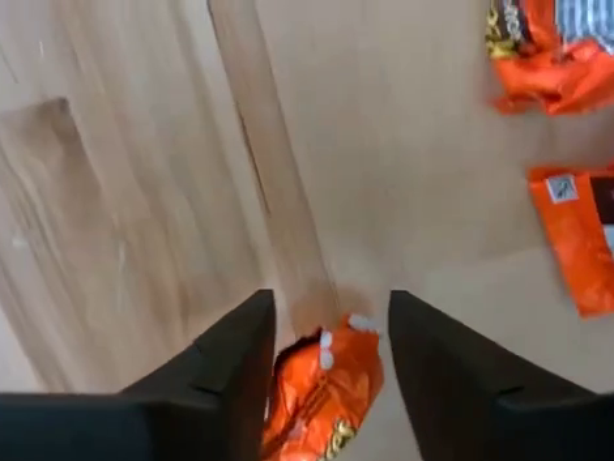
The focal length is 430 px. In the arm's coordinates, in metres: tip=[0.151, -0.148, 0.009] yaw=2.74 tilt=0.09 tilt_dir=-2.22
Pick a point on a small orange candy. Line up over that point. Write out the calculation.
Small orange candy: at (322, 393)
Going straight down, the gripper lands at: (329, 282)
Gap right in the image ≈ -0.003 m
Gap up in the image ≈ -0.035 m
Image right, in the arm's axes = (cos(yaw), sin(yaw)) = (cos(2.74), sin(2.74)) = (-0.920, 0.391)
Image up, in the arm's axes = (-sin(yaw), cos(yaw)) = (-0.391, -0.920)
Move = gap right · image right + gap up · image up = -0.003 · (-0.920, 0.391) + (-0.035) · (-0.391, -0.920) = (0.016, 0.031) m
New position = tip + move = (0.151, -0.148) + (0.016, 0.031) = (0.167, -0.117) m
Length of the move = √(0.016² + 0.031²) = 0.035 m
Lined up before the move (within 0.02 m)? 0.035 ≥ 0.02, so no
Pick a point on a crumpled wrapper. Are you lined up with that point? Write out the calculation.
Crumpled wrapper: at (363, 372)
Going straight down, the gripper lands at: (329, 282)
Gap right in the image ≈ 0.012 m
Gap up in the image ≈ -0.030 m
Image right, in the arm's axes = (cos(yaw), sin(yaw)) = (cos(2.74), sin(2.74)) = (-0.920, 0.391)
Image up, in the arm's axes = (-sin(yaw), cos(yaw)) = (-0.391, -0.920)
Move = gap right · image right + gap up · image up = 0.012 · (-0.920, 0.391) + (-0.030) · (-0.391, -0.920) = (0.001, 0.032) m
New position = tip + move = (0.151, -0.148) + (0.001, 0.032) = (0.152, -0.116) m
Length of the move = √(0.001² + 0.032²) = 0.032 m
Lined up (within 0.02 m)? 0.032 ≥ 0.02, so no
